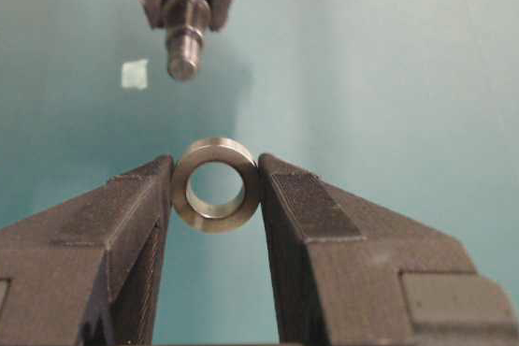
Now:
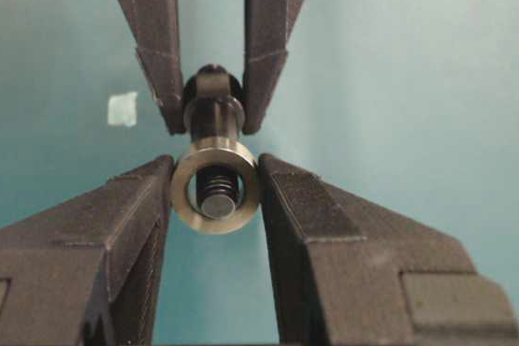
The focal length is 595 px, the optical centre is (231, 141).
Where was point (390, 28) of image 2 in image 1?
out of view
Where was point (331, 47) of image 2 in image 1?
[306, 3]
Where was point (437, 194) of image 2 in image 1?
[396, 128]
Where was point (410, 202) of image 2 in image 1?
[372, 135]
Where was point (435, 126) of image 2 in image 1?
[397, 72]
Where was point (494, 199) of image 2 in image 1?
[447, 134]
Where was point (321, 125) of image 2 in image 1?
[294, 69]
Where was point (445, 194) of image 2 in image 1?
[403, 129]
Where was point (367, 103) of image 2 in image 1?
[337, 51]
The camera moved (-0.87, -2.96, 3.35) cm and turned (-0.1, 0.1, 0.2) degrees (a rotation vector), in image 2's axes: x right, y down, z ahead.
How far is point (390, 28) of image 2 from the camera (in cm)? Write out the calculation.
In image 1: out of view, so can't triangulate
Estimated depth ≈ 29.6 cm
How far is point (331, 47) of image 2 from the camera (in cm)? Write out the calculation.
In image 1: (306, 3)
Lens distortion: small
Corrected for the turn = (306, 3) rotated by (0.1, -0.1, -0.2) degrees = (304, 2)
Parallax in y = 2 - 47 = -45 px
Pixels from centre = 2 - 141 = -139 px
Depth = (focal length * move down - pixels from centre * move ahead) / parallax = (595 * (-2.96) - (-139) * 3.35) / (-45) = (-1761.2 - (-465.65)) / (-45) = -1295.55 / (-45) = 28.8 cm
